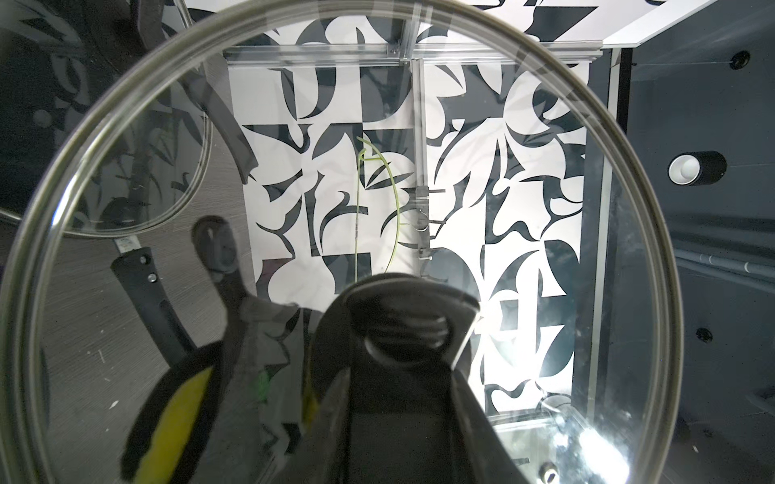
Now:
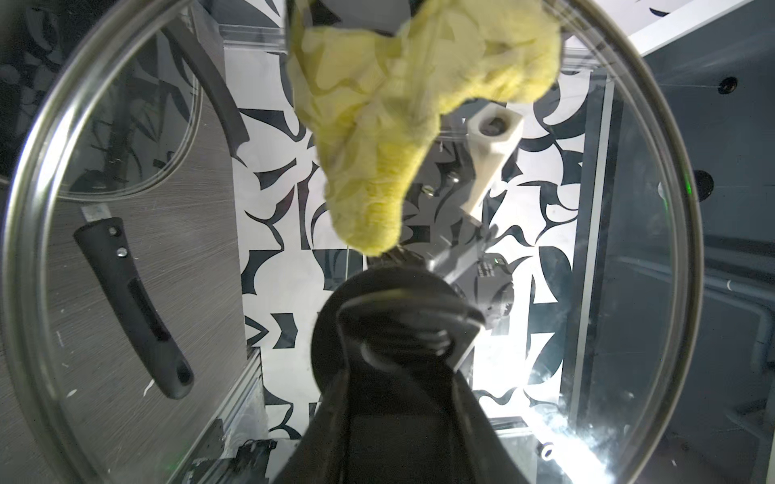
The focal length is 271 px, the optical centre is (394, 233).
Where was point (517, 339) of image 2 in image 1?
[527, 333]
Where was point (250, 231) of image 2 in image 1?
[262, 242]
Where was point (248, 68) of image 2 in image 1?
[251, 85]
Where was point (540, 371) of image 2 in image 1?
[551, 363]
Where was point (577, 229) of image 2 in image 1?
[583, 221]
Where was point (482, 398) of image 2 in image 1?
[494, 392]
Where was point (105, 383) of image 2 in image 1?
[142, 393]
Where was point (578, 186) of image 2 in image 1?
[581, 179]
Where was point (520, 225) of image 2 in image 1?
[524, 221]
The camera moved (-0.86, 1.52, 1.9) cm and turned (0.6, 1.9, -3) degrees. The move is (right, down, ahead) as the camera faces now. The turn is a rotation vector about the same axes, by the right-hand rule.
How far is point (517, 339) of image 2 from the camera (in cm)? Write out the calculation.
Same point in image 1: (527, 333)
Lens distortion: small
Without the rotation = (527, 333) rotated by (-0.6, -1.9, 3) degrees = (511, 341)
Shift in x = 511 - 517 = -6 px, too small to triangulate
Depth by eye: about 81.3 cm
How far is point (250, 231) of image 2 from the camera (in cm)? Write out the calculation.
Same point in image 1: (262, 242)
Lens distortion: small
Without the rotation = (262, 242) rotated by (-0.6, -1.9, 3) degrees = (250, 238)
Shift in y = 238 - 231 = 7 px, too small to triangulate
Depth by eye: about 69.4 cm
